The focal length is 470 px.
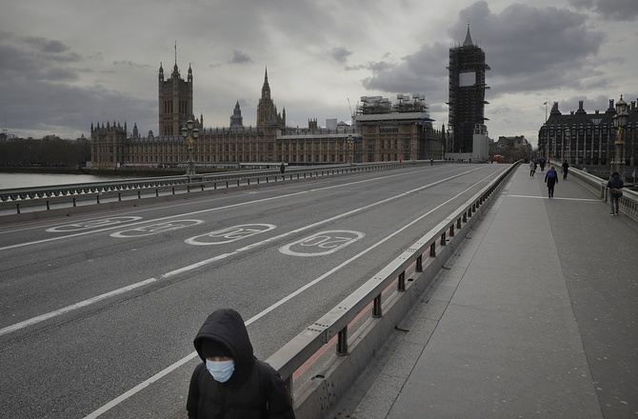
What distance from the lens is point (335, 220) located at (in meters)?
17.5

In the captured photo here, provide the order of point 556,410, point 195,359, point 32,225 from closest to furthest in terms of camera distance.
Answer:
1. point 556,410
2. point 195,359
3. point 32,225

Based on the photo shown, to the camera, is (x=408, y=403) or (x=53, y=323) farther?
(x=53, y=323)

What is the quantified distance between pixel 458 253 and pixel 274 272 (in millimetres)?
4546

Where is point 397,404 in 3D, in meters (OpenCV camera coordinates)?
(0.76, 1.89, 4.55)

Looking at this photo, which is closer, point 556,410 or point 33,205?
point 556,410

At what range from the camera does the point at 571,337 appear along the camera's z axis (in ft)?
20.0

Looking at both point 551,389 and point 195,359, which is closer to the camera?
point 551,389

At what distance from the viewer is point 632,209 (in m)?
17.2

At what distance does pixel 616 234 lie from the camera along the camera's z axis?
45.3ft

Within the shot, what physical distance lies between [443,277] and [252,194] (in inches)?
808

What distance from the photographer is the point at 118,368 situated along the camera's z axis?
17.9 feet

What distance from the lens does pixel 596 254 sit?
36.4 feet

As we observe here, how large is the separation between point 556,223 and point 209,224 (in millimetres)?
11955

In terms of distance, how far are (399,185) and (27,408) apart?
33.0 meters

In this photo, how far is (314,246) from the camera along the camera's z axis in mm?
12570

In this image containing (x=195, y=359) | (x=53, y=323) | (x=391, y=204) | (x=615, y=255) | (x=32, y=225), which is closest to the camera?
(x=195, y=359)

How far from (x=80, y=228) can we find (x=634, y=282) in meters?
15.7

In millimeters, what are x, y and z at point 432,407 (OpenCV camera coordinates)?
(1083, 1880, 4457)

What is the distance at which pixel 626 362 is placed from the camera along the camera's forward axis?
17.7ft

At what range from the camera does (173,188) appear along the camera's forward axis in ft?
87.5

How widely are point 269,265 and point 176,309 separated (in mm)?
3216

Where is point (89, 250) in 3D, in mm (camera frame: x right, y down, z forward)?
(-5863, 1056, 11945)
